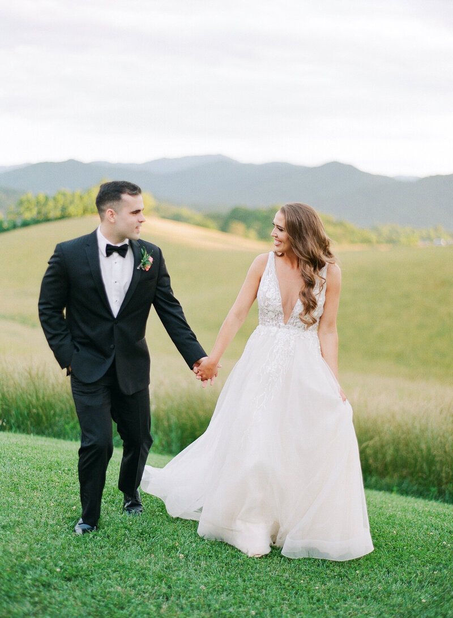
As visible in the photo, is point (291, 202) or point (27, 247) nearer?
point (291, 202)

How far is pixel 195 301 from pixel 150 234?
12.4 meters

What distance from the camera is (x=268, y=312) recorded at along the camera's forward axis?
4578 millimetres

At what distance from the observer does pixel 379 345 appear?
2002cm

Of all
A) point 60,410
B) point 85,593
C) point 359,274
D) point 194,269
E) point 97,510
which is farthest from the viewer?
point 194,269

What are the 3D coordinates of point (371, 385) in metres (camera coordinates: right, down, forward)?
(2.71, 1.42, 11.80)

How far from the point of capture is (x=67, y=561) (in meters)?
3.81

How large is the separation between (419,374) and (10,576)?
16225mm

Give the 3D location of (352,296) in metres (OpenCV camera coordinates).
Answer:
(4.54, -0.46, 22.78)

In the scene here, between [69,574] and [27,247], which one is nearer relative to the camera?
[69,574]

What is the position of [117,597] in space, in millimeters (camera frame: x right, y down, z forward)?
(-609, 1616, 3531)

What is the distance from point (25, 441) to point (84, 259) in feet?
10.4

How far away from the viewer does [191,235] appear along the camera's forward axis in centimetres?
4191

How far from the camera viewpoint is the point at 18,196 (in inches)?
1912

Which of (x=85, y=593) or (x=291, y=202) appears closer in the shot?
(x=85, y=593)

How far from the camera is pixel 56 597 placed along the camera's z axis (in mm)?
3434

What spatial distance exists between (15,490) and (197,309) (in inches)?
774

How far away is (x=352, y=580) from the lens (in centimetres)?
404

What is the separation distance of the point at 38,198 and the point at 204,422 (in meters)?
42.9

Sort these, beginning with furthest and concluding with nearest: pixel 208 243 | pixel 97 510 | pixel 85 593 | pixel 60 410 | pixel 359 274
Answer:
1. pixel 208 243
2. pixel 359 274
3. pixel 60 410
4. pixel 97 510
5. pixel 85 593

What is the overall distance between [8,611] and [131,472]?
5.04 feet

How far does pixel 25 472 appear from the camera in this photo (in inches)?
209

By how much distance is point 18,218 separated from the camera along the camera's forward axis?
42781 millimetres
